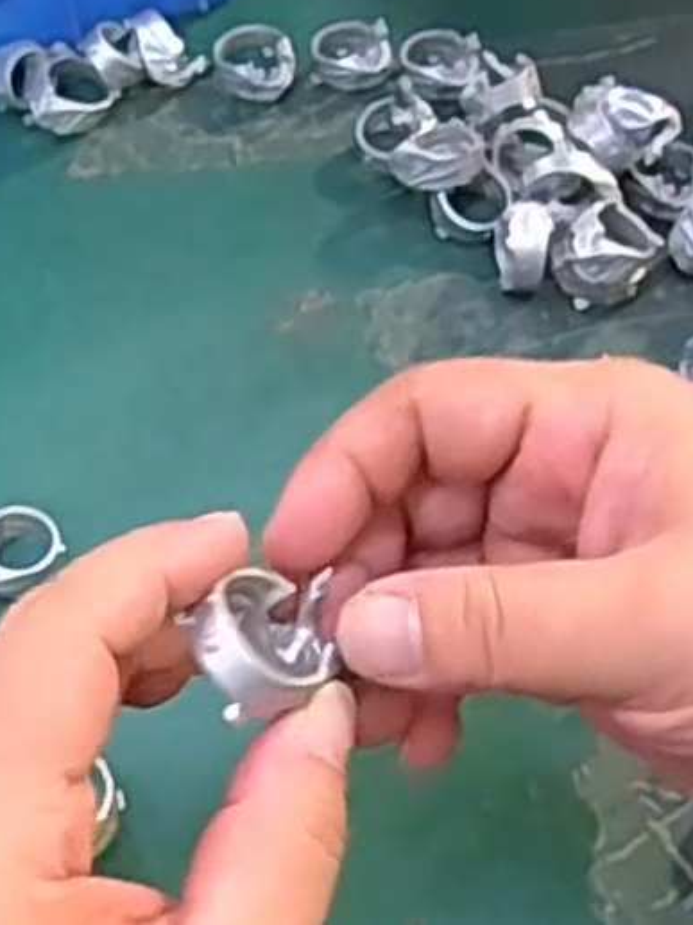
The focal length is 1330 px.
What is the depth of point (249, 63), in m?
0.46
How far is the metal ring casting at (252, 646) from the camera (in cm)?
22.7
